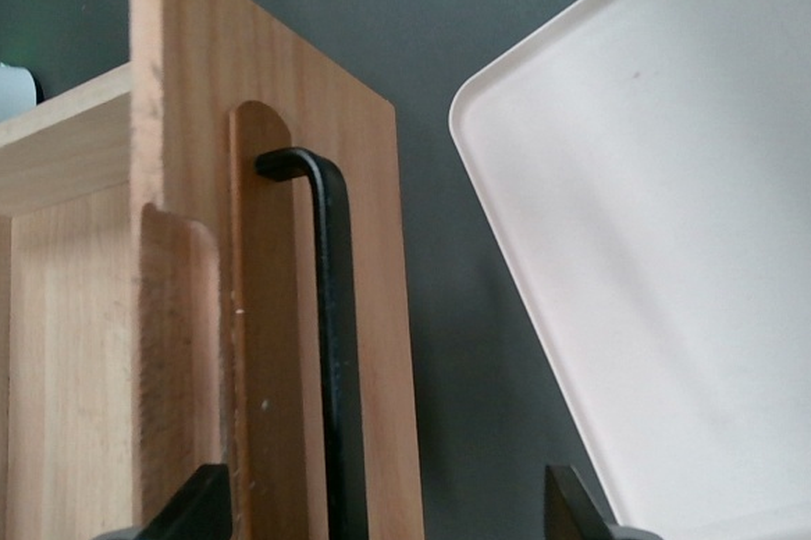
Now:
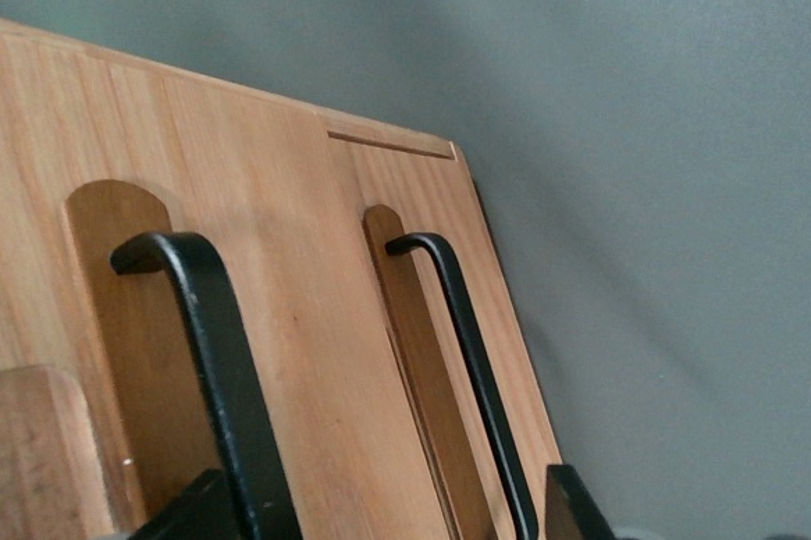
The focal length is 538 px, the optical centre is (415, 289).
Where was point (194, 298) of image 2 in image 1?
moved
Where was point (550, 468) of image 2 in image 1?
on the gripper
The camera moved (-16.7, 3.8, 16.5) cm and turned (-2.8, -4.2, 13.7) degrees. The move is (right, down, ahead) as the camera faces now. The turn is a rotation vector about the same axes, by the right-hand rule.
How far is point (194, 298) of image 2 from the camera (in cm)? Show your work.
In image 1: it moved, so can't triangulate
Depth by eye ≈ 12.6 cm
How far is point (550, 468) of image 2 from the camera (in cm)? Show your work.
In image 1: it moves with the camera, so can't triangulate
Depth by eye ≈ 13.2 cm
